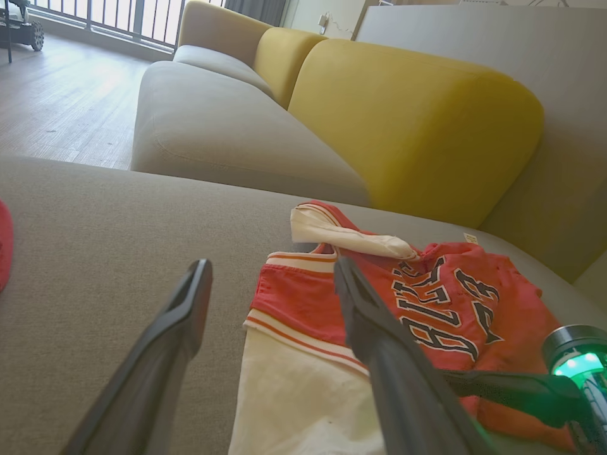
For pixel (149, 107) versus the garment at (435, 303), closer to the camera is the garment at (435, 303).
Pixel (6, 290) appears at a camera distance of 183mm.
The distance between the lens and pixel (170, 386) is 65mm.
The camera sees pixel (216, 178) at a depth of 633mm.
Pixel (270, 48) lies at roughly 2144mm from the camera.
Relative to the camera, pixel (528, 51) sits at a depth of 901mm.
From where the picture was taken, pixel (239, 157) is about 664mm away.
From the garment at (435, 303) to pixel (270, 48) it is 2272mm.
